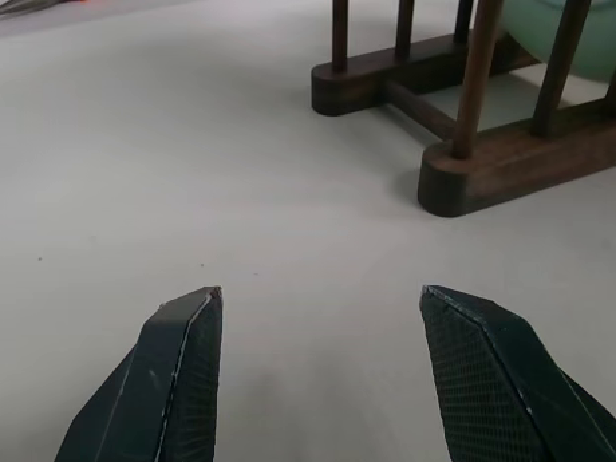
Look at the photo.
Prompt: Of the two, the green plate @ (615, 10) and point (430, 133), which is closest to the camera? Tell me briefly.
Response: The green plate @ (615, 10).

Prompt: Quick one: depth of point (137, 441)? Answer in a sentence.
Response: The depth is 6.0 centimetres.

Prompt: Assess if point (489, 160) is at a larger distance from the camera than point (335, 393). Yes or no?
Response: Yes.

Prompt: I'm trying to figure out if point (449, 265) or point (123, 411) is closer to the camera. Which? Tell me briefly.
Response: Point (123, 411), it seems.

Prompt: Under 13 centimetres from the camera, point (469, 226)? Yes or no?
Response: No.

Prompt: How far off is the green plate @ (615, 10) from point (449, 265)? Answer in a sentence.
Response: My estimate is 11.7 centimetres.

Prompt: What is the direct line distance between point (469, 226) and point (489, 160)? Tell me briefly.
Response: About 2.6 centimetres apart.

